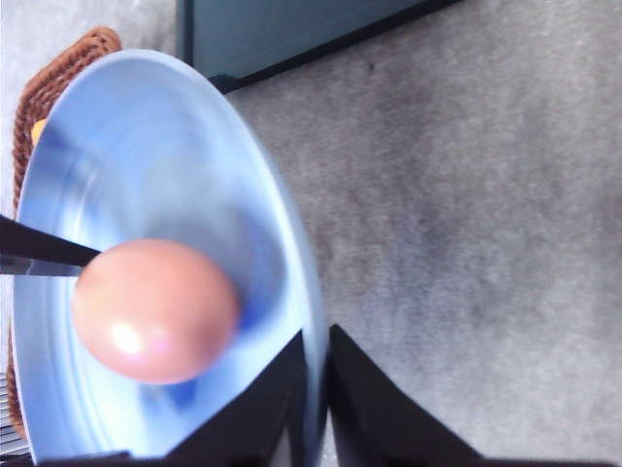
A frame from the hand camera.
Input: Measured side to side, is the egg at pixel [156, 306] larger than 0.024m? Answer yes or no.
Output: yes
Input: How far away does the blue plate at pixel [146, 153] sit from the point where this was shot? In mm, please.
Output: ~178mm
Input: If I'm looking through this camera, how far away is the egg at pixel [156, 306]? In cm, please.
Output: ~13.6cm
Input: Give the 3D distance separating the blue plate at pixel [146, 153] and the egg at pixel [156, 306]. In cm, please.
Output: ~7.2cm
